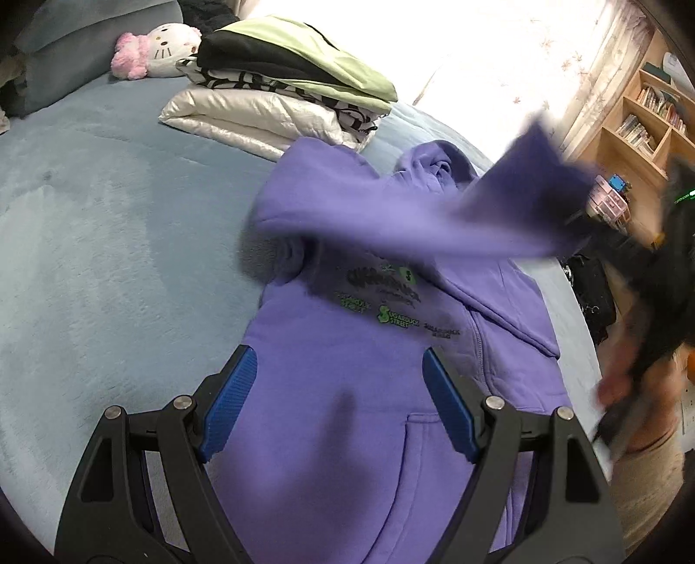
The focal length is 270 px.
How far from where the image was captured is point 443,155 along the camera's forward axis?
548 mm

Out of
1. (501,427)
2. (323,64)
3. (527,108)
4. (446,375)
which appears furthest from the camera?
(527,108)

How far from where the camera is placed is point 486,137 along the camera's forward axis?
4.191 ft

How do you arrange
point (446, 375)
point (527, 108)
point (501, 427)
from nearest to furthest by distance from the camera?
point (501, 427)
point (446, 375)
point (527, 108)

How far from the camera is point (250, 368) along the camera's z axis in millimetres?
107

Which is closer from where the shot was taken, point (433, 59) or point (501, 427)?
point (501, 427)

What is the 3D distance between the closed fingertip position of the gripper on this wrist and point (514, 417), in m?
0.087

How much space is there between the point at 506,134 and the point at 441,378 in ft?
5.733

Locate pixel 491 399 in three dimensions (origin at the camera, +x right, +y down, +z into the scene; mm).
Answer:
(49, 39, 72)

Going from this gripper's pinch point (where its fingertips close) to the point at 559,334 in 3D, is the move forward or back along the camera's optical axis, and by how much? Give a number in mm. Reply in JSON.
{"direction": "forward", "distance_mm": 358}

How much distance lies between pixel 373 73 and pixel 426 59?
4.054ft

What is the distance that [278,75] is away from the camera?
0.276 meters

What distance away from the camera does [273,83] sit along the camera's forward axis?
28.8 centimetres

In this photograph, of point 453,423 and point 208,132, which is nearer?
point 453,423

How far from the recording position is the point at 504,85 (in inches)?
39.92

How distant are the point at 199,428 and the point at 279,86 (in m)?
0.393

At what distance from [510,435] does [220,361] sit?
0.153 m

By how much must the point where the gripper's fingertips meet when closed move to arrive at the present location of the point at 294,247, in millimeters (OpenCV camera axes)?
(-40, -63, 90)

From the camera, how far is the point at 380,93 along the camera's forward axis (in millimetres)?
309

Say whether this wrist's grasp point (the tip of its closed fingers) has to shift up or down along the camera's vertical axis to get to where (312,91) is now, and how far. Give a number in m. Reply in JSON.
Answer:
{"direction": "up", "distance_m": 0.286}

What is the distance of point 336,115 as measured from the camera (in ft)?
1.116

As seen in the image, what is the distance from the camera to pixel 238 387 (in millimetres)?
91

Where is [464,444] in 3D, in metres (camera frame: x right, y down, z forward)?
(0.037, 0.050, 0.065)

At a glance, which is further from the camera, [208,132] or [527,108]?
[527,108]

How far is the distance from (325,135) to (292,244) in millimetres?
203

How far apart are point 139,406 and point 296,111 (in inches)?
14.12

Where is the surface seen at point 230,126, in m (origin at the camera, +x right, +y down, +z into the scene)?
(-0.159, -0.219, 0.311)
